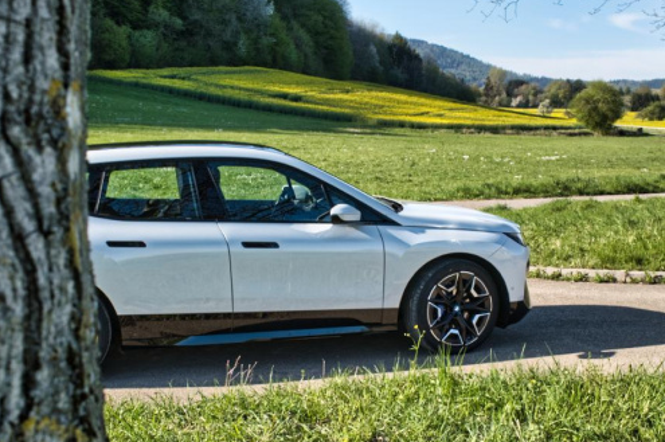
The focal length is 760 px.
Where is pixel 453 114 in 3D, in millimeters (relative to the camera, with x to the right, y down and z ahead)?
(10324, -9046, 64829)

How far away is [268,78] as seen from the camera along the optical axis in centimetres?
6687

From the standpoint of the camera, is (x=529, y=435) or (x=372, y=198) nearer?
(x=529, y=435)

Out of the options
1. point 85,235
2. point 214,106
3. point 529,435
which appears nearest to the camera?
point 85,235

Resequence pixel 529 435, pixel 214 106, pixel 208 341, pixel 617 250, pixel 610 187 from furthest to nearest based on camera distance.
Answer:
pixel 214 106, pixel 610 187, pixel 617 250, pixel 208 341, pixel 529 435

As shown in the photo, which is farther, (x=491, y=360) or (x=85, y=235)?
(x=491, y=360)

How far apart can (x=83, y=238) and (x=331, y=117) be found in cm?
5352

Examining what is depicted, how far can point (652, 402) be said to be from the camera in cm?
399

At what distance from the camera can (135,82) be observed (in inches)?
2285

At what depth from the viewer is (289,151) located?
2930 centimetres

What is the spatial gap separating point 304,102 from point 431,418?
55461 mm

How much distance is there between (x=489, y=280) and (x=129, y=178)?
2755mm

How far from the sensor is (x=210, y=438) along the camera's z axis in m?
3.77

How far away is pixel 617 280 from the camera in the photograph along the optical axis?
849 centimetres

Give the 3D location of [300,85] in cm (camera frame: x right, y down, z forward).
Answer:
(-277, -1177, 6677)

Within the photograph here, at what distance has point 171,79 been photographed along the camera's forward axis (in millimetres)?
59680

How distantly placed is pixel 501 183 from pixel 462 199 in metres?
2.70

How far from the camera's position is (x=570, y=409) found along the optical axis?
3.96 metres

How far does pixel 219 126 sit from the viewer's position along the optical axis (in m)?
41.2

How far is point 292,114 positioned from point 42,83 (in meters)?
53.4

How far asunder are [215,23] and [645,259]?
70.5 metres

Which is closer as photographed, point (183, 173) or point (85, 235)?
point (85, 235)

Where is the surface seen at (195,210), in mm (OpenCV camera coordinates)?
(-963, -74, 5428)
